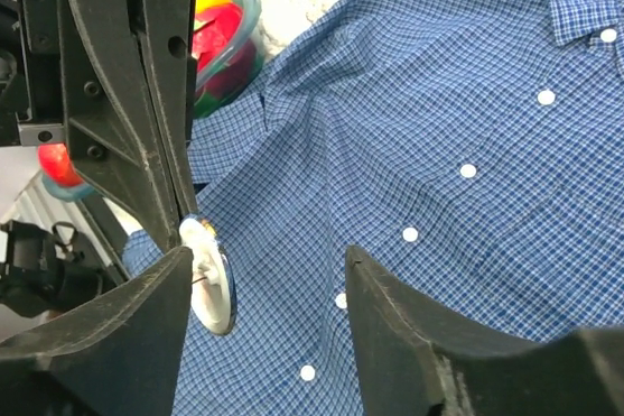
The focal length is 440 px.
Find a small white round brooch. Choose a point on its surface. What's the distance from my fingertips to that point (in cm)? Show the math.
Where the fingertips would meet: pixel (267, 255), depth ≈ 14.9 cm
Small white round brooch: pixel (206, 285), depth ≈ 15.0 cm
Ahead = object depth − fingertip depth = 15.0 − 14.9 = 0.1 cm
Right of the fingertips ≈ -2.1 cm
Down from the fingertips ≈ 1.0 cm
Distance = √(ahead² + right² + down²) = √(0.1² + (-2.1)² + 1.0²) = 2.3 cm
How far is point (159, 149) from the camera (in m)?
0.166
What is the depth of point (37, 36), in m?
0.174
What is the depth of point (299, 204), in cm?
46.1
